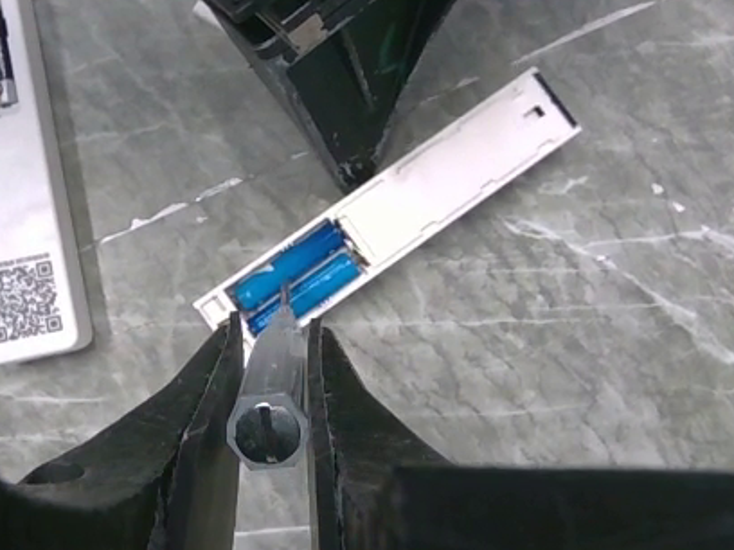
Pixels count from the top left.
Q1. Along the viewing direction, how far away is the spot at pixel (155, 250)?
A1. 26.5 cm.

Q2. Figure out whether the spot at pixel (76, 232) or the spot at pixel (623, 536) is nearer the camera.
A2. The spot at pixel (623, 536).

Q3. In this photo, does the spot at pixel (146, 101) lie less than 53 cm from the point the shot was taken from?
A3. Yes.

Q4. How far back from the spot at pixel (340, 464) is the spot at pixel (515, 87) along the optical axis?
A4. 18.0 cm.

Q5. How much distance separates the camera from the spot at pixel (652, 387)?
A5. 27.9 cm.

Q6. From the spot at pixel (652, 387), how far is the spot at pixel (146, 101)?
A6. 22.3 cm.

Q7. Based on this photo, what's the distance between the spot at pixel (340, 464) and the spot at pixel (76, 232)?
A7. 21.7 cm.

